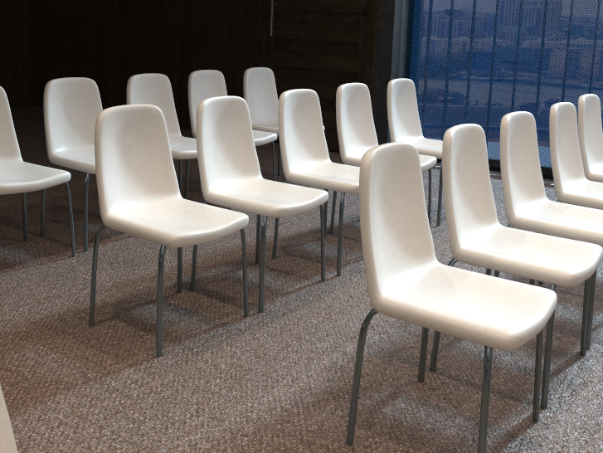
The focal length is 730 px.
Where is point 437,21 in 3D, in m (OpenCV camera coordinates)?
(1.22, -1.84, 6.41)

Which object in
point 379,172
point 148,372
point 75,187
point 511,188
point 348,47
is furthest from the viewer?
point 348,47

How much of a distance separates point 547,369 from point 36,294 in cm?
221

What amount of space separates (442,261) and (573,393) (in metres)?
1.42

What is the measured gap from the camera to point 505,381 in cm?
277

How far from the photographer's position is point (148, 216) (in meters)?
3.03

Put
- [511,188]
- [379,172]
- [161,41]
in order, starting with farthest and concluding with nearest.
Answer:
[161,41] > [511,188] > [379,172]

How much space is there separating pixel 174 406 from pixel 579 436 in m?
1.31

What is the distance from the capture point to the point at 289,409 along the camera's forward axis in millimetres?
2508

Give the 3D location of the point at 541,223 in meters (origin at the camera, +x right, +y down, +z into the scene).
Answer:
(1.01, -0.02, 3.10)

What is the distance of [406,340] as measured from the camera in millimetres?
3061

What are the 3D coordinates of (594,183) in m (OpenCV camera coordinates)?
(1.55, -0.23, 3.90)

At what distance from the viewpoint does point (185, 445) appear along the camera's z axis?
2.28 m

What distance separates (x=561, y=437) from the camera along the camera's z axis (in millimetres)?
2424

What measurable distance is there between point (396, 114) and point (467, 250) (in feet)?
7.95

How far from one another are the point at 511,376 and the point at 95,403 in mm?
1500

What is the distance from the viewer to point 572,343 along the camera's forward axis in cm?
310

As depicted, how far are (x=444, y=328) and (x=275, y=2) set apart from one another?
5.68 meters

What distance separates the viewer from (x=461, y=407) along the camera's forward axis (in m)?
2.57

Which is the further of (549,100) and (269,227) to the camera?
(549,100)

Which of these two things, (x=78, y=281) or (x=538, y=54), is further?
(x=538, y=54)

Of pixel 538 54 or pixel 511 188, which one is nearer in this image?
pixel 511 188

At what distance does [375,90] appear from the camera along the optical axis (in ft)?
21.9
